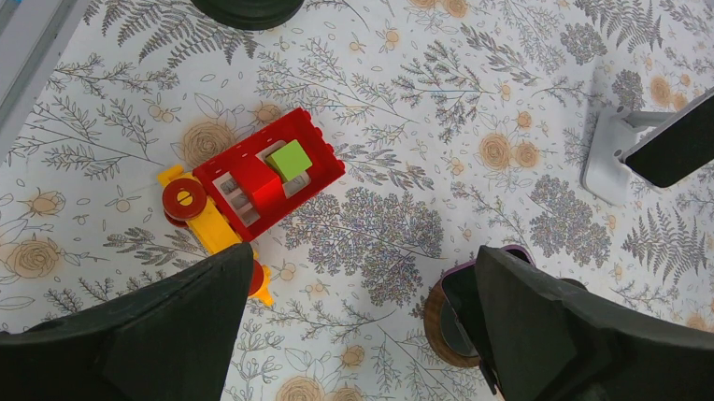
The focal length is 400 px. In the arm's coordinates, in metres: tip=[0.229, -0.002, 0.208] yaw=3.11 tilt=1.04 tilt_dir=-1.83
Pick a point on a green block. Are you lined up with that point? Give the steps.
Green block: pixel (289, 161)
Going straight down, the gripper lands at: (282, 254)
Error right in the image ≈ -0.001 m
Error up in the image ≈ 0.073 m
Image right, in the arm's axes = (cos(yaw), sin(yaw)) = (cos(3.11), sin(3.11)) = (-1.000, 0.032)
Image up, in the arm's axes = (-sin(yaw), cos(yaw)) = (-0.032, -1.000)
Move = error right × image right + error up × image up = -0.001 × (-1.000, 0.032) + 0.073 × (-0.032, -1.000) = (-0.001, -0.073) m
Target = tip + move = (0.229, -0.002) + (-0.001, -0.073) = (0.228, -0.075) m
Length of the move = √((-0.001)² + (-0.073)²) = 0.073 m
Lined up (within 0.02 m)? 0.073 ≥ 0.02, so no
